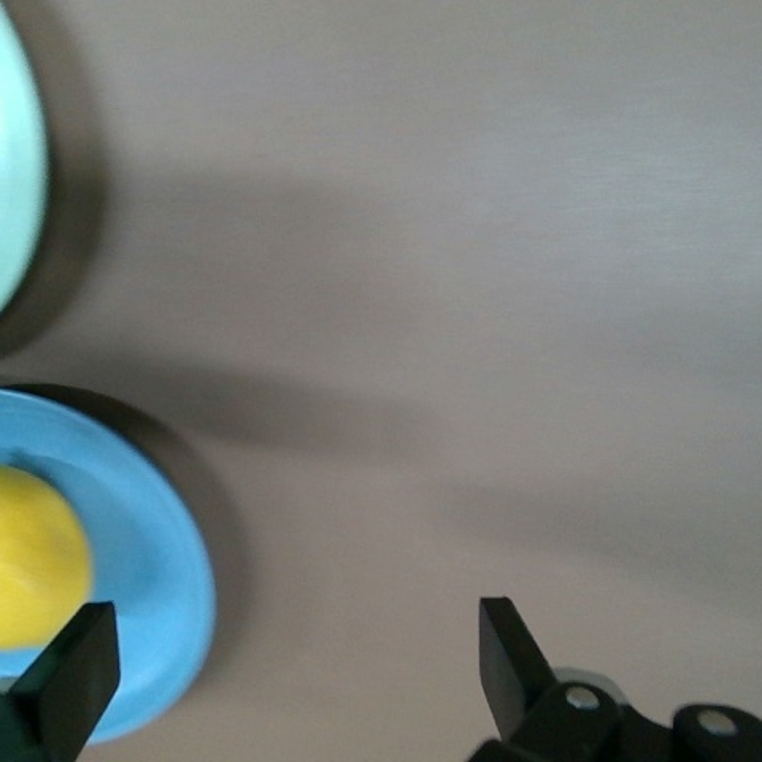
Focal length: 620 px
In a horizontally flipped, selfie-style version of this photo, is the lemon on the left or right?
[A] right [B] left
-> A
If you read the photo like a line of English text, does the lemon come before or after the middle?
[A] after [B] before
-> B
